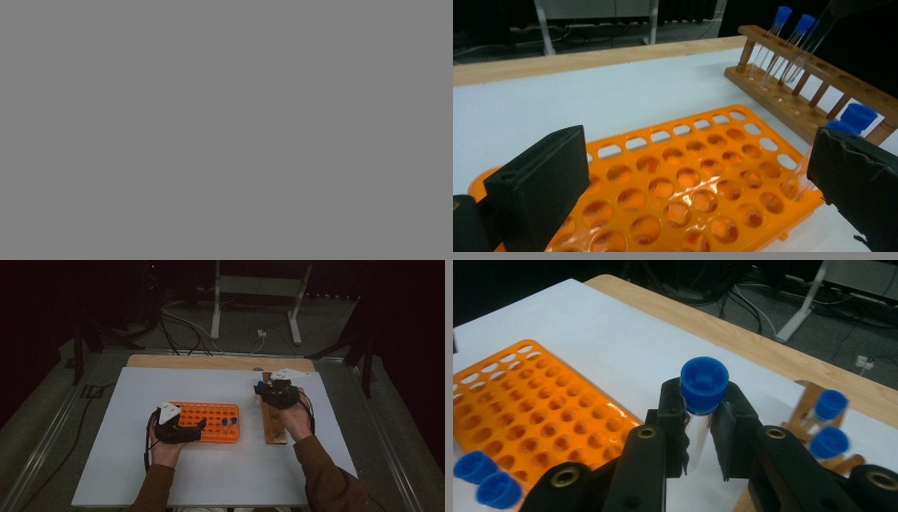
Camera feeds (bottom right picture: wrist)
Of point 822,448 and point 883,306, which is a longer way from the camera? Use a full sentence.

Given point 822,448 and point 883,306, the farther one from the lens is point 883,306.

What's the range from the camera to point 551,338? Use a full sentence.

Relative to the camera, point 551,338 sits at a depth of 1.3 ft.

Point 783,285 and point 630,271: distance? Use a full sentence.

The straight-line distance between point 783,285 and point 630,271 is 3.9 ft.

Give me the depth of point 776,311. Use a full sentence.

In this image, the depth of point 776,311 is roughly 5.2 ft.

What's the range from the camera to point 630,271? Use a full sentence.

From the lens, point 630,271 is about 4.8 ft away.

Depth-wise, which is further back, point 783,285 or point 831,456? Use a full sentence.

When point 783,285 and point 831,456 are compared by camera distance, the farther is point 783,285.

